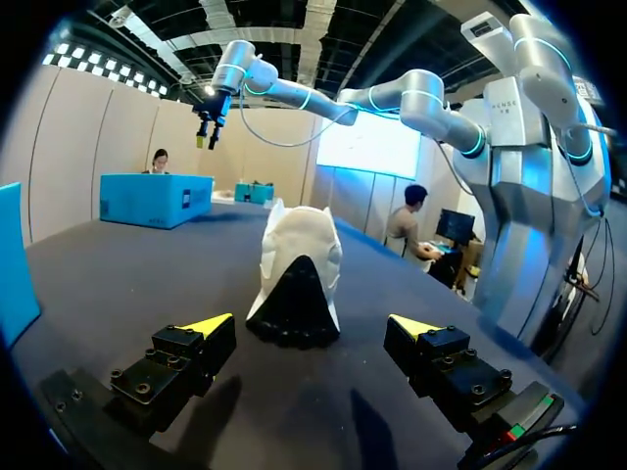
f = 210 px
**How far apart, point to point, are pixel (x=405, y=392) and pixel (x=350, y=331)? (in m) Leave out the unit.**
0.10

**checking depth order, pixel (x=315, y=259) or pixel (x=232, y=168) nearer the camera?**
pixel (x=315, y=259)

**Would you say pixel (x=276, y=136) is behind pixel (x=350, y=331), depth-wise, from the camera's view?**
Yep

**Estimate, in the real 3D scene, the distance from pixel (x=315, y=259) to pixel (x=276, y=136). (in m) Leave out the unit.**
2.50

**Which is the more distant of pixel (x=196, y=162) and pixel (x=405, y=392)?**
pixel (x=196, y=162)

**What's the z-distance of pixel (x=309, y=82) from the camera? (in m) Leave out the unit.**
4.09

**Distance from pixel (x=309, y=82) to pixel (x=232, y=168)? (in m) Leave out the unit.**
3.58

